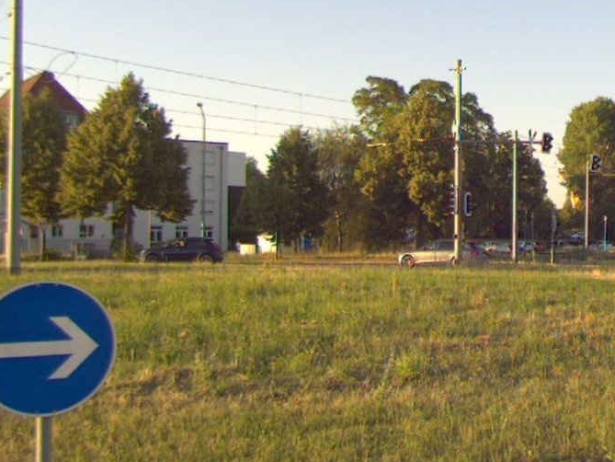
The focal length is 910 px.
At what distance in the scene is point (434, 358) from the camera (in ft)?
26.5

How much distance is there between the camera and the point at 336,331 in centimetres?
955

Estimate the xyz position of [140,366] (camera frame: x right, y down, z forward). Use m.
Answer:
(-1.22, 0.99, 7.35)

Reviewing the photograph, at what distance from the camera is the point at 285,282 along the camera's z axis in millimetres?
16390

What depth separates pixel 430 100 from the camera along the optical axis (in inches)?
2463

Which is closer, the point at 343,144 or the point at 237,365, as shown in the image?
the point at 237,365

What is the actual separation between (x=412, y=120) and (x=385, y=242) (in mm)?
17097

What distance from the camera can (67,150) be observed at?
214ft

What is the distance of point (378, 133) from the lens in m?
63.5

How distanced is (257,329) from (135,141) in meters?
54.9

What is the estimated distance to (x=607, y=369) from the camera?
7462 millimetres

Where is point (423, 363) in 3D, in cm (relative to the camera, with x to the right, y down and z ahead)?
(101, 111, 790)

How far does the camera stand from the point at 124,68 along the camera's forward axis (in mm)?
66105

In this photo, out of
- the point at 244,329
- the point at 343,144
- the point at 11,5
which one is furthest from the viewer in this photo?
the point at 343,144

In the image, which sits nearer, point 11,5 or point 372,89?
point 11,5

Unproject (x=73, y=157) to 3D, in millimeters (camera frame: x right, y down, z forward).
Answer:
(-14500, -4558, 63124)

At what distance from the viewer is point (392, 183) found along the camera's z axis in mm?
62382

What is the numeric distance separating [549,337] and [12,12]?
71.6 feet

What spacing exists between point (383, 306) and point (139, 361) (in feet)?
14.9

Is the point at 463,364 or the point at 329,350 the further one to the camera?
the point at 329,350

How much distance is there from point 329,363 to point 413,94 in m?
56.6

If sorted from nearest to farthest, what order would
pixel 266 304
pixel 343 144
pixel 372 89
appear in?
pixel 266 304, pixel 372 89, pixel 343 144

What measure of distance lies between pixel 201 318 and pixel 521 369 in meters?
3.93
